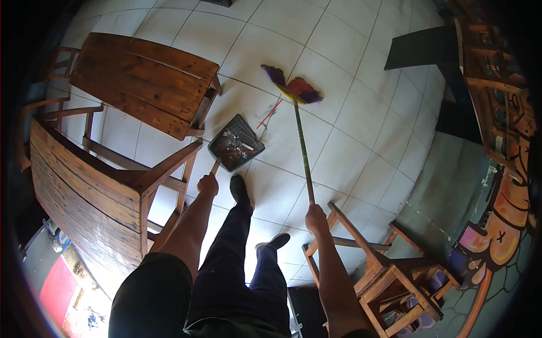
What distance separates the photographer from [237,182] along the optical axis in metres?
1.042

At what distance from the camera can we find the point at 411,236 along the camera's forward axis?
4.076 feet

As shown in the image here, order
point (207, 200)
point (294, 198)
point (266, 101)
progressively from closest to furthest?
1. point (207, 200)
2. point (266, 101)
3. point (294, 198)

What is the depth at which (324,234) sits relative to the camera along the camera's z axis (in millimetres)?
457

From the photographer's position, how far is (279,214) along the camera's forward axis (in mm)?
1271

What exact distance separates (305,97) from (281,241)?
102.1 cm

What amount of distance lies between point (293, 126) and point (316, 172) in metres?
0.371

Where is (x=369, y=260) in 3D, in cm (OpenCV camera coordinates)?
(48.7, 44.6, 72.5)

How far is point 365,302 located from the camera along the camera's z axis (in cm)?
61.9

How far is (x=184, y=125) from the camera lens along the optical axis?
56.2cm

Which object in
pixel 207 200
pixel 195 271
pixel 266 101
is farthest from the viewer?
pixel 266 101

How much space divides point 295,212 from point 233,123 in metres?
0.785

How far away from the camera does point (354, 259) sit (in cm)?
169.2

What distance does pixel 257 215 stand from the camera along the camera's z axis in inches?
49.17

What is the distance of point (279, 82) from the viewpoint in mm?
909

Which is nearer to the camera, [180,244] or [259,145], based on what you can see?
[180,244]

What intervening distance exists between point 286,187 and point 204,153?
0.592 meters

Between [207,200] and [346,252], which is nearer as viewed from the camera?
[207,200]

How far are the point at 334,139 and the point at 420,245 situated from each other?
1.317 metres

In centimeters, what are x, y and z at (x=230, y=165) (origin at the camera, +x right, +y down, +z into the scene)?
(-27.1, -5.4, 103.0)

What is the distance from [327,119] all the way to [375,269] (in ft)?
3.068

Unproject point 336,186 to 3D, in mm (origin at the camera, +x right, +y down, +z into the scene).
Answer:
(461, 89, 1262)
